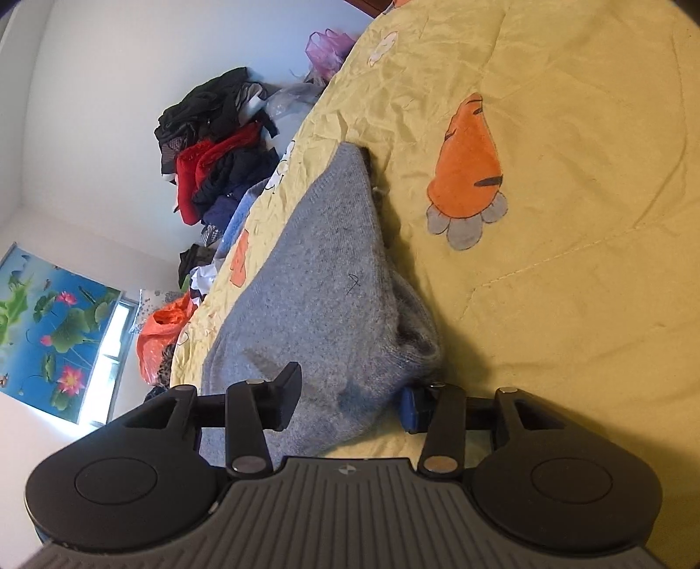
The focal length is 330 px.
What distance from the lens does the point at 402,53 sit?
27.9 cm

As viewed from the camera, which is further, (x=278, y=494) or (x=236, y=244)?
(x=236, y=244)

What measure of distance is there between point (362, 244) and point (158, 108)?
2.424 metres

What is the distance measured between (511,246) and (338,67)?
6.177ft

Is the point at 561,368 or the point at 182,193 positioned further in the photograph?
the point at 182,193

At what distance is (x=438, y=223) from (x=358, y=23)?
217.9 centimetres

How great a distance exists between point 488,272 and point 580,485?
3.79 inches

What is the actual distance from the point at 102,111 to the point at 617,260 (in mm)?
2790

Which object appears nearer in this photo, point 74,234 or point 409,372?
point 409,372

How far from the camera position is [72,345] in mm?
1753

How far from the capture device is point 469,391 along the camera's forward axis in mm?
117

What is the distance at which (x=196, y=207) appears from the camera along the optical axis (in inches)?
65.08

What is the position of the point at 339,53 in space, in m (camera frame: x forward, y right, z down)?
(1.476, -0.037, -1.347)

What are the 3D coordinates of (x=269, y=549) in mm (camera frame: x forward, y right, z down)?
(36, -11, 38)

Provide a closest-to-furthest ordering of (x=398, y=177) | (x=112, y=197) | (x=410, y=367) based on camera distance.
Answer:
(x=410, y=367) < (x=398, y=177) < (x=112, y=197)

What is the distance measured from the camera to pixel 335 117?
379 millimetres

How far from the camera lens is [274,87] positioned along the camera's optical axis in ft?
5.971

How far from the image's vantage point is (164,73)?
157.2 cm

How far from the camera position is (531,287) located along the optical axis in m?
0.107

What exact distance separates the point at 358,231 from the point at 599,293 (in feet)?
0.428

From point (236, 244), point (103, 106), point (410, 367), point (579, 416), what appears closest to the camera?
point (579, 416)

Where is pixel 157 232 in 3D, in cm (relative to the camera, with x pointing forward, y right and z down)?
(251.7, -167.9, -53.6)

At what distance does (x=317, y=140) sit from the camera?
1.355ft
